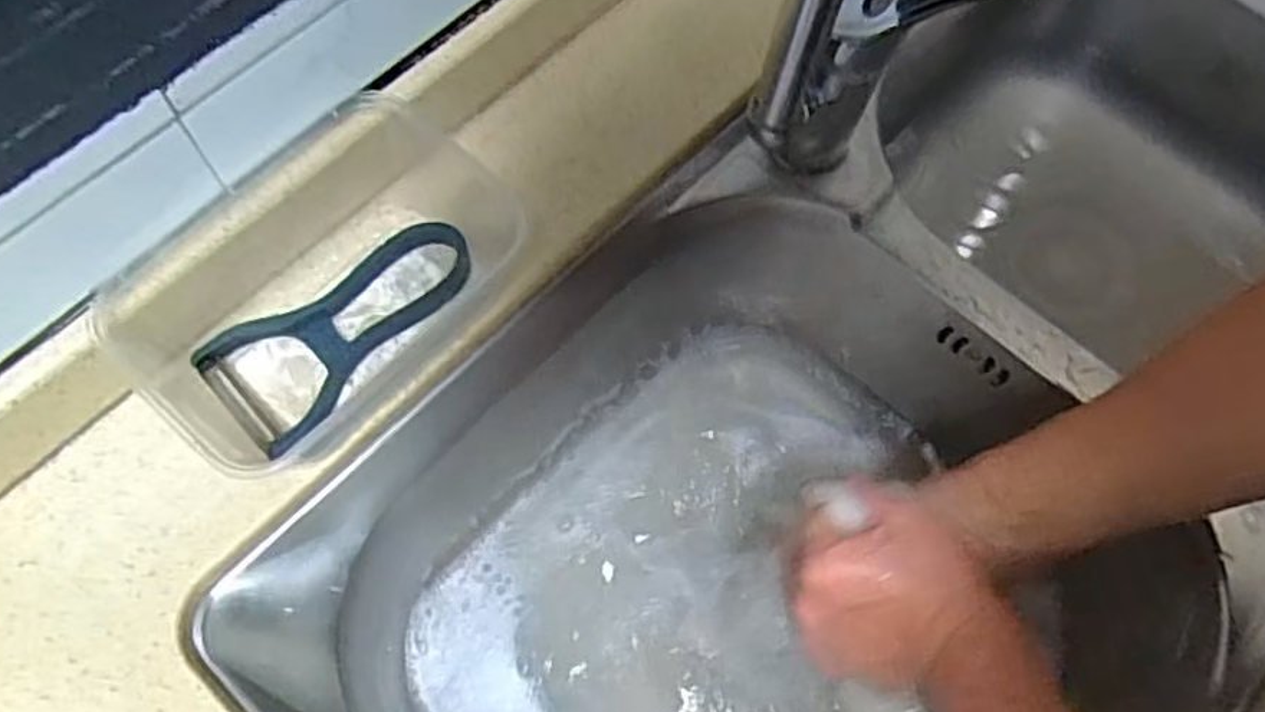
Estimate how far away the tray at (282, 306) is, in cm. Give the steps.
Edge pixels: (164, 415), (475, 161)
True size ≈ 18.5 cm
Size in pixels = √((475 − 164)² + (415 − 161)²) = 402 px
Focal length ≈ 910 px
Depth = focal length × true size ÷ size in pixels = 910 × 18.5 ÷ 402 = 41.9 cm
